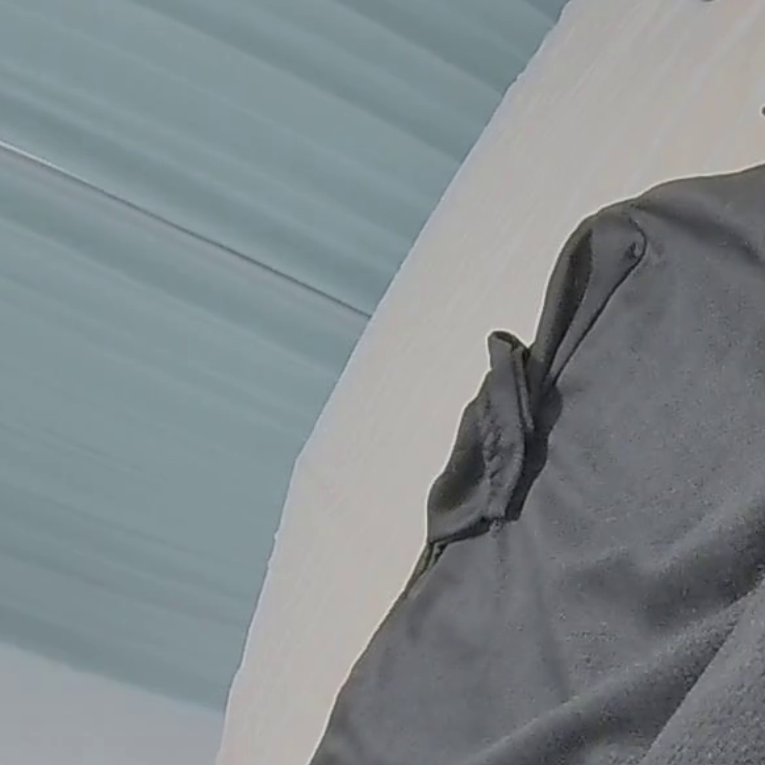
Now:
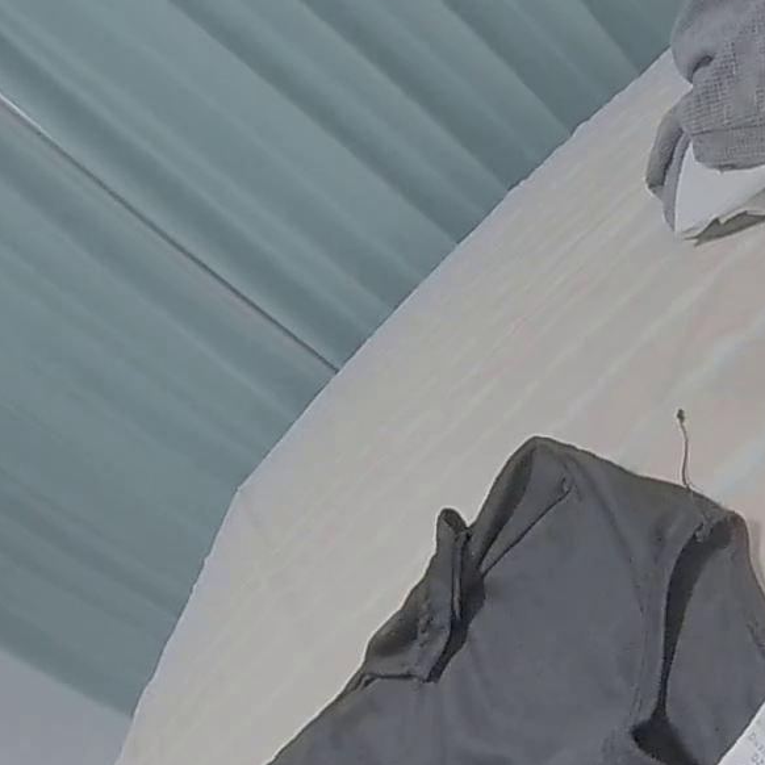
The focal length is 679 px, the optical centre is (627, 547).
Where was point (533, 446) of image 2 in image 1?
[588, 226]
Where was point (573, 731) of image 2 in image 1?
[720, 484]
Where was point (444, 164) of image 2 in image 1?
[441, 92]
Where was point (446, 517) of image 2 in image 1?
[497, 337]
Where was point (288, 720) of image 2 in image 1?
[362, 638]
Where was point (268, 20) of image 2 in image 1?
out of view
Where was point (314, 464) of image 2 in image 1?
[362, 399]
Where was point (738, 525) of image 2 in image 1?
out of view
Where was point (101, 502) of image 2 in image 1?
[168, 510]
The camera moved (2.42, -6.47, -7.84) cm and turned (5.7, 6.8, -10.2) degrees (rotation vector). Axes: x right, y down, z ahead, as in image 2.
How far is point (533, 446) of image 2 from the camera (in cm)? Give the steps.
In image 1: (588, 226)
Lens distortion: too large to triangulate
Depth by eye ≈ 38.8 cm
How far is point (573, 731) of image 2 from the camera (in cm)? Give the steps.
In image 1: (720, 484)
Lens distortion: small
With the camera's turn undone = (720, 484) rotated by (-5.7, -6.8, 10.2) degrees = (643, 562)
Disparity in y = 562 − 731 = -169 px
Pixels from centre = 562 − 547 = 15 px
Depth = (focal length × move down − pixels from centre × move ahead) ÷ disparity = (679 × (-6.47) − 15 × (-7.84)) ÷ (-169) = (-4393.13 − (-117.6)) ÷ (-169) = -4275.53 ÷ (-169) = 25.3 cm
